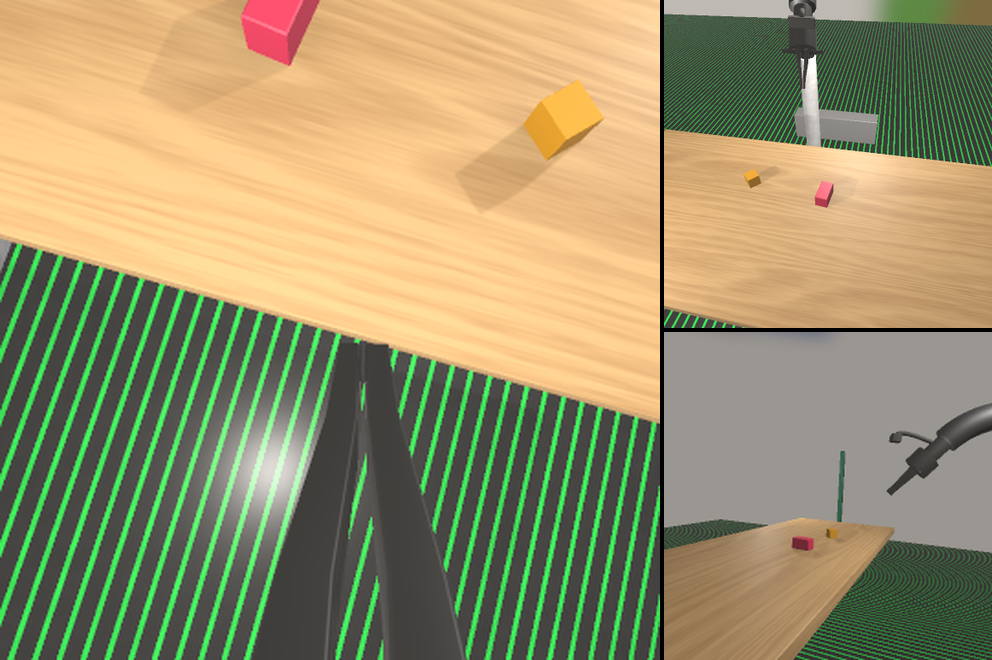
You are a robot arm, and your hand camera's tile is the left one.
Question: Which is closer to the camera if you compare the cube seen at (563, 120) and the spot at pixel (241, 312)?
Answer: The cube seen at (563, 120)

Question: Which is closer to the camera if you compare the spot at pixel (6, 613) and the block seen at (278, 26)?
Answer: The block seen at (278, 26)

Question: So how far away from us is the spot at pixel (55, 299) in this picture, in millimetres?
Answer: Around 1199 millimetres

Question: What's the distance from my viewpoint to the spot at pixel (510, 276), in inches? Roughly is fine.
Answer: Around 14 inches

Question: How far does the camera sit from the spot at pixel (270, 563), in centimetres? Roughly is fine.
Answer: Around 113 centimetres

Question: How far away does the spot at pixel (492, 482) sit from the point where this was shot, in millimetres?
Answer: Around 1158 millimetres

